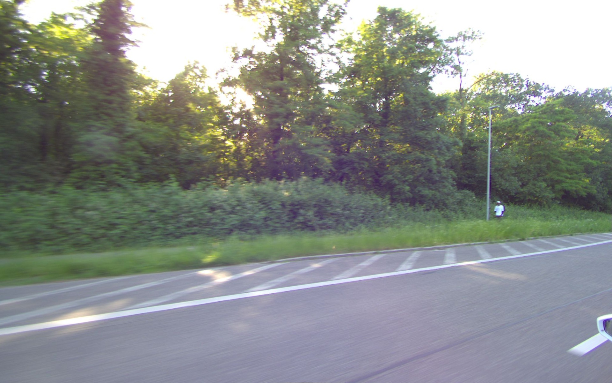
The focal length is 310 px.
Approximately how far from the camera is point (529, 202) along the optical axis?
3118 centimetres

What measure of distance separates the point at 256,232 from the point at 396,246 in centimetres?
584

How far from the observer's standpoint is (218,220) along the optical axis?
12.4 metres

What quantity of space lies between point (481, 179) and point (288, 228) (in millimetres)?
22222

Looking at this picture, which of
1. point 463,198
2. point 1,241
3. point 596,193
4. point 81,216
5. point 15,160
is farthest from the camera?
point 596,193

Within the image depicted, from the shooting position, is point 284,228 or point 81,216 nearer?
point 81,216

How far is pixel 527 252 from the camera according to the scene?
10.3 metres

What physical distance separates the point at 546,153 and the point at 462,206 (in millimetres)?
15078

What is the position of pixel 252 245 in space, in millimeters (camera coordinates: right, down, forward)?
(-1689, 1500, 9493)

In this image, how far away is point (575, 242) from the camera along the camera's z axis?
1345 centimetres

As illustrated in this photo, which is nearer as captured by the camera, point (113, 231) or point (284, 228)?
point (113, 231)

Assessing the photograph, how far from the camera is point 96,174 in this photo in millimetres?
14071

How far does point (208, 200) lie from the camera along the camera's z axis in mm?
13003

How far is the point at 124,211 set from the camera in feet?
36.1

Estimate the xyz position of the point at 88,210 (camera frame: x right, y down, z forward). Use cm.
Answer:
(-750, 54, 1071)

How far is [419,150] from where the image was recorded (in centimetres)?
2153

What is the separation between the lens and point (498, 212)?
21821 millimetres

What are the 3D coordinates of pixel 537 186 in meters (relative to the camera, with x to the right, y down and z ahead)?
(22.18, -0.70, 30.42)

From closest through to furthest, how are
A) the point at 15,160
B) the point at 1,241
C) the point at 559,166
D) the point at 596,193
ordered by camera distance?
1. the point at 1,241
2. the point at 15,160
3. the point at 559,166
4. the point at 596,193

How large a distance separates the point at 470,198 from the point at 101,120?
28.6m

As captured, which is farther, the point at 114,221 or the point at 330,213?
the point at 330,213

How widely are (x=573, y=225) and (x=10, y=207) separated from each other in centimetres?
2814

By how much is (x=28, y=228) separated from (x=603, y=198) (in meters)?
52.4
